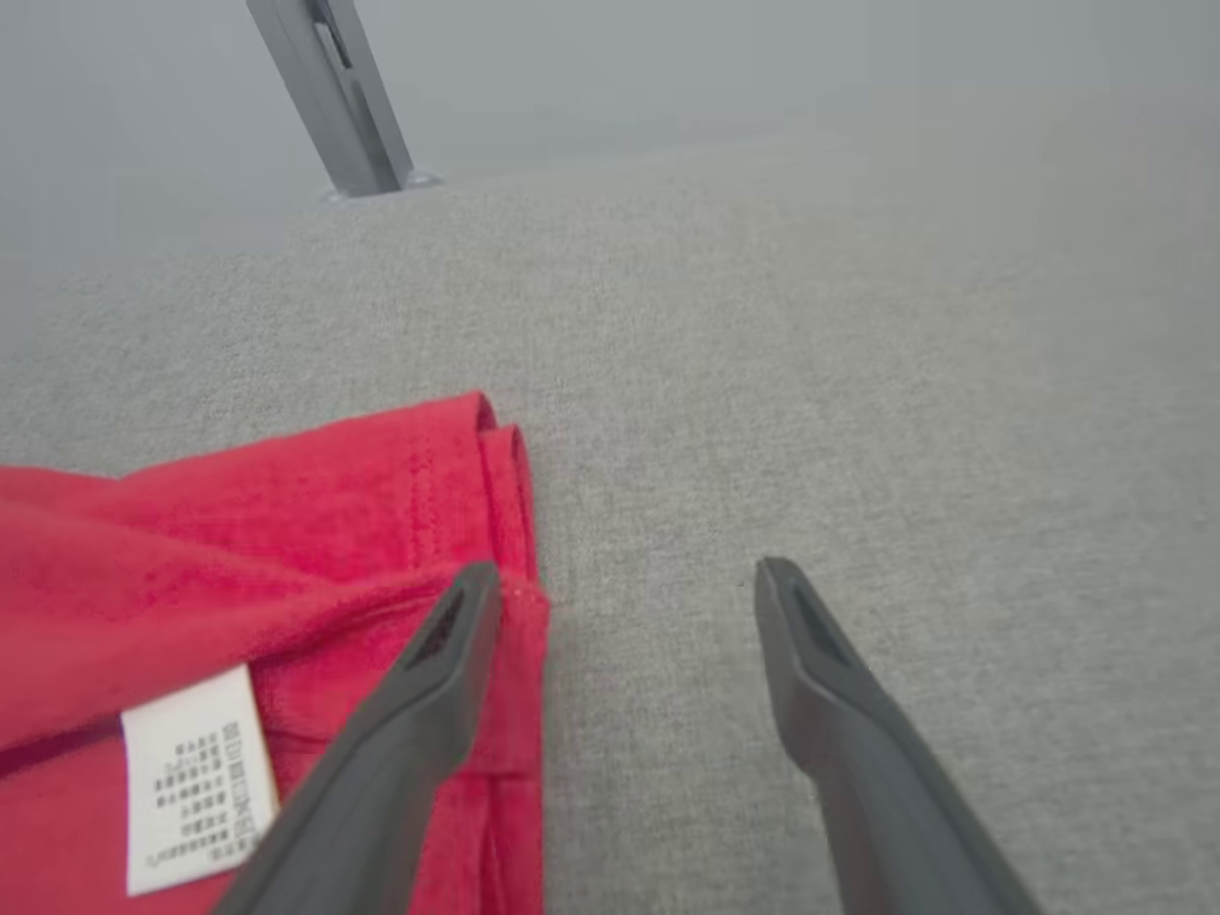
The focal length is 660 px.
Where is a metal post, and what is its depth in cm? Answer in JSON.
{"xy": [330, 90], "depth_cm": 51.4}
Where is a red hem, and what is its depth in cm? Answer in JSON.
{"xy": [109, 562], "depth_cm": 12.5}
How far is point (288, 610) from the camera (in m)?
0.114
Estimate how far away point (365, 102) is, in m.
0.527
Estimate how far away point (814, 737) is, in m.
0.082
